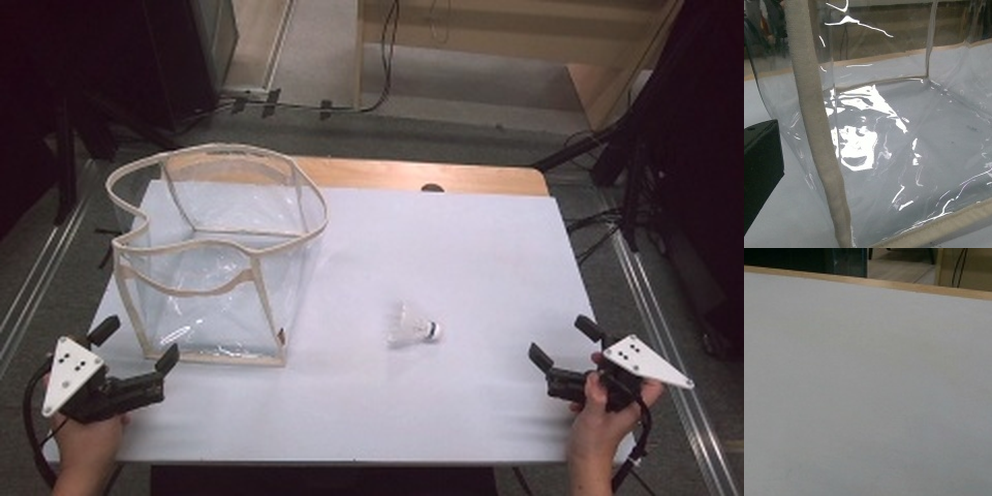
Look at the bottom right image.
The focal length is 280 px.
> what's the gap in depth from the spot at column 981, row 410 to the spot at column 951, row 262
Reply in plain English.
by 1.185 m
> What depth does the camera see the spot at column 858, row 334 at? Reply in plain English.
Approximately 0.311 m.
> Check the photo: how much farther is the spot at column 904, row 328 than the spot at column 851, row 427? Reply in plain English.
0.127 m.
